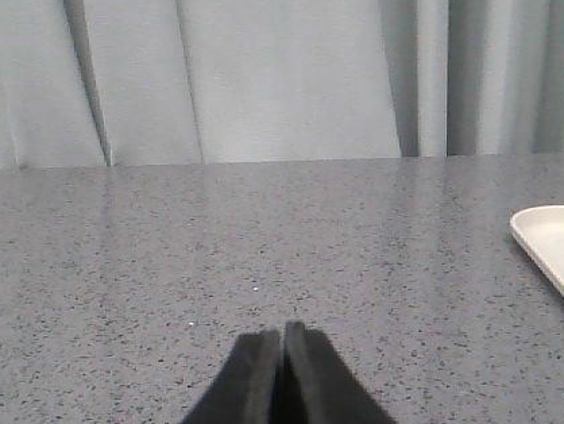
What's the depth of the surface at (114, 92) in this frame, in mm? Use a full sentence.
The surface at (114, 92) has a depth from the camera of 601 mm.
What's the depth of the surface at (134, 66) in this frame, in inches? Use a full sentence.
Relative to the camera, the surface at (134, 66) sits at a depth of 23.3 in.
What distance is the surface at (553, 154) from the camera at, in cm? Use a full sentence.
The z-distance from the camera to the surface at (553, 154) is 61.8 cm.
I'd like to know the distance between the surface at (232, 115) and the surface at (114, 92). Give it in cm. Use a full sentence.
distance from the surface at (232, 115) to the surface at (114, 92) is roughly 10.9 cm
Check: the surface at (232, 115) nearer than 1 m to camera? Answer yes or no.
yes
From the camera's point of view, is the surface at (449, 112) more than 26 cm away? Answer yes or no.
yes
